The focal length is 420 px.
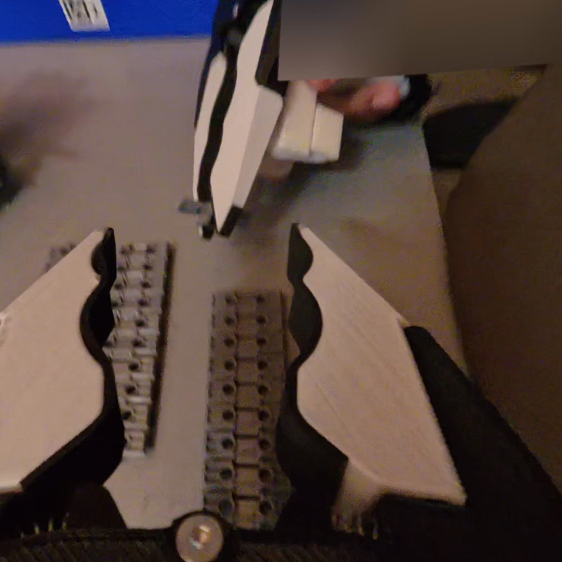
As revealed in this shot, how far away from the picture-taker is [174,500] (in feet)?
0.58

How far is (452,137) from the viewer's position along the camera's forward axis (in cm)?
42.2

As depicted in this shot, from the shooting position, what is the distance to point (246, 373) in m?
0.20

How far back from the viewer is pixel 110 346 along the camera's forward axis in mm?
205

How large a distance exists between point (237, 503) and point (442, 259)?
16.4 centimetres

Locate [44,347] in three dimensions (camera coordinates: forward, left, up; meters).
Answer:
(0.078, 0.049, -0.014)

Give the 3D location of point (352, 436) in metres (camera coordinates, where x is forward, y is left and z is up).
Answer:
(0.073, -0.011, -0.026)

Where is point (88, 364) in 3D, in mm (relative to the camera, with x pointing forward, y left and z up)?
(76, 38, -17)

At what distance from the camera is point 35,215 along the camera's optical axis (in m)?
0.26

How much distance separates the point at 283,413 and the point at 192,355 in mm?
140

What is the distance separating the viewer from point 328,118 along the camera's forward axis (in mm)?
211

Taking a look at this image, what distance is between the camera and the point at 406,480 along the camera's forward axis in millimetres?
68

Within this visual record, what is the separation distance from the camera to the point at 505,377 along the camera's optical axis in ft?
0.64

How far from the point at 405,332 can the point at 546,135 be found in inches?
7.37

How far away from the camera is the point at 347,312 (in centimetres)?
10.1
